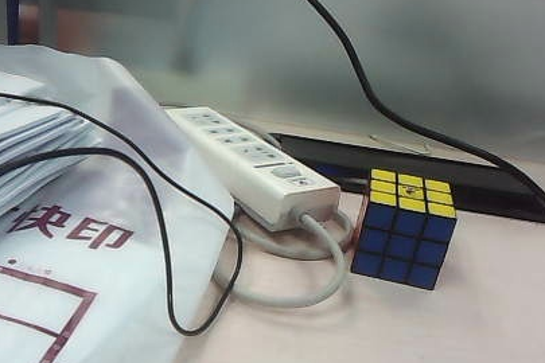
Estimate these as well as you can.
> gripper aperture needed for the colour cube? I need it in inches.
2.4 inches
> Give me the range from the camera to the colour cube. I need it in inches.
It's 15.8 inches away.
> how far away is the white power strip from the camera in this shot
I need it in inches.
It's 17.1 inches away.
